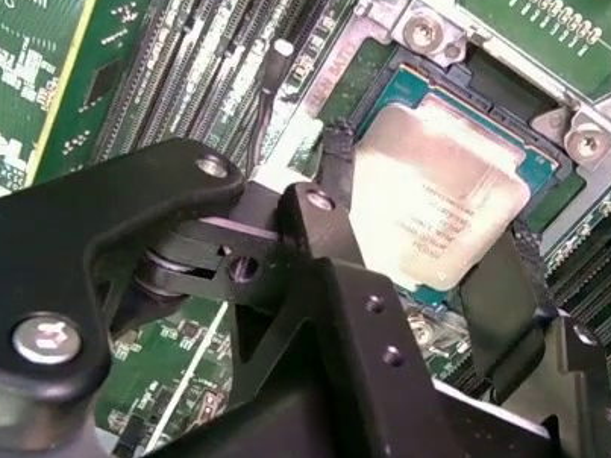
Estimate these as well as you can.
> Which is closer to the camera if you compare point 532,445 and the cpu at 435,203?
Between point 532,445 and the cpu at 435,203, the one more in the foreground is point 532,445.
> How far away does point 65,146 sit from the point where this was shot (metres)?
In this image, the depth of point 65,146 is roughly 0.138 m.
> Say the depth of point 18,317. [metres]
The estimated depth of point 18,317 from the camera is 0.066 m.
> How distant is point 361,78 from the cpu at 435,203 (metres)?
The segment joining the cpu at 435,203 and point 361,78 has a length of 0.035 m.
> How much further from the camera does point 305,116 appear to be than point 364,285 (metres)?
Along the depth axis, point 305,116 lies beyond point 364,285 by 0.060 m.
> Let me check the distance from point 323,349 to point 305,116. [metres]
Point 305,116 lies at a distance from point 323,349 of about 0.079 m.
> Order point 361,78 and point 323,349 by distance to the camera: which is closest?
For point 361,78 versus point 323,349, closer to the camera is point 323,349.
